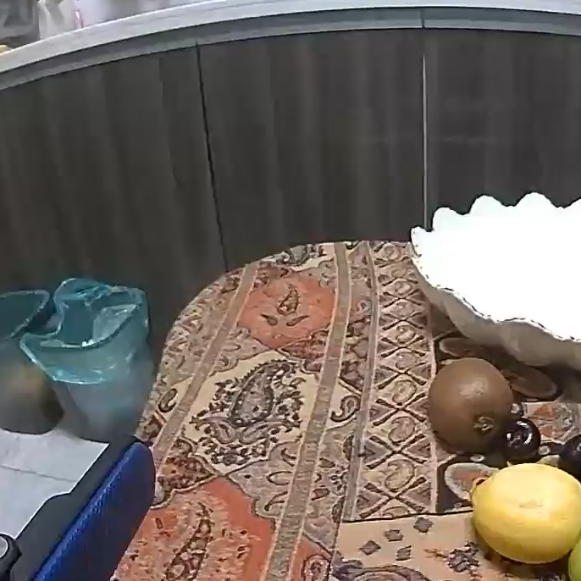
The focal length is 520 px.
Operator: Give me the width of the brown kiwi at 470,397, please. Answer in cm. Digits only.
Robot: 5.7
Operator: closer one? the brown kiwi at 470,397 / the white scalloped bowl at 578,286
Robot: brown kiwi
